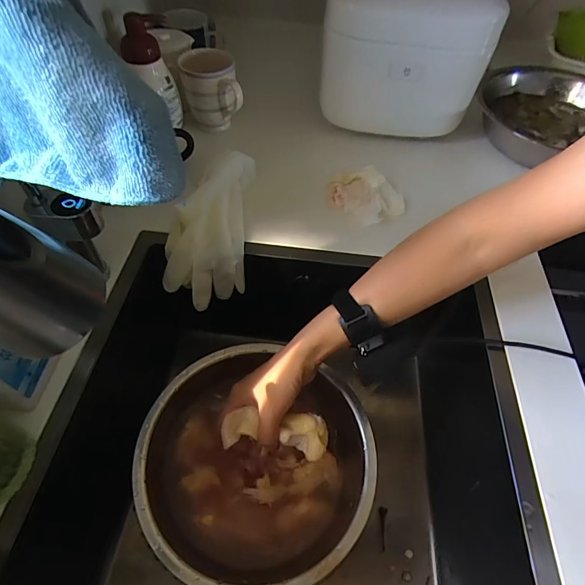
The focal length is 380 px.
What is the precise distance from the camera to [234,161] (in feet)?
1.77

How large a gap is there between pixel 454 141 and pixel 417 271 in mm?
404

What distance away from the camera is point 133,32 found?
0.51 metres

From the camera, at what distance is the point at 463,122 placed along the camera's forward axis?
0.63 metres

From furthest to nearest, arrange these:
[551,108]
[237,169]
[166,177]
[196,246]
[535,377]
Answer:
1. [551,108]
2. [237,169]
3. [196,246]
4. [535,377]
5. [166,177]

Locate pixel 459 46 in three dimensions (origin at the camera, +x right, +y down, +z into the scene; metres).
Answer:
(0.229, -0.337, 0.525)

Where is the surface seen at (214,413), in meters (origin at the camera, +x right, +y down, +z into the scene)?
(-0.107, 0.166, 0.523)

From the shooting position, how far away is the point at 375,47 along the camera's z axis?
1.739ft

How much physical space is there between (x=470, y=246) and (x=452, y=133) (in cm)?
38.6

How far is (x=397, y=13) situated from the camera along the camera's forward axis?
1.545ft

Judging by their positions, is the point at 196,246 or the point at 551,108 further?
the point at 551,108

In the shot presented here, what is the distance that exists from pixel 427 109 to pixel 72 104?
56.8 cm

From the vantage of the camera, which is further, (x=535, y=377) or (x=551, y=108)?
(x=551, y=108)

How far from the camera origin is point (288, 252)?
0.50m

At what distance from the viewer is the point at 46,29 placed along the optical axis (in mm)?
160

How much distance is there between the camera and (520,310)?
0.50 metres

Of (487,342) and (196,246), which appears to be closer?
(487,342)

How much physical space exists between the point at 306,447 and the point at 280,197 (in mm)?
445

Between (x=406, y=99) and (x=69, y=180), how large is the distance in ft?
1.76

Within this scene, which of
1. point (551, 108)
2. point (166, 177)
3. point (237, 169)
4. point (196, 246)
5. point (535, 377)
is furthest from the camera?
point (551, 108)

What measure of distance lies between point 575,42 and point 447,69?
1.254 ft

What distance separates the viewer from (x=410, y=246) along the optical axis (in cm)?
37.5

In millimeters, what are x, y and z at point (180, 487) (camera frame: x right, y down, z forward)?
(-137, 239, 468)
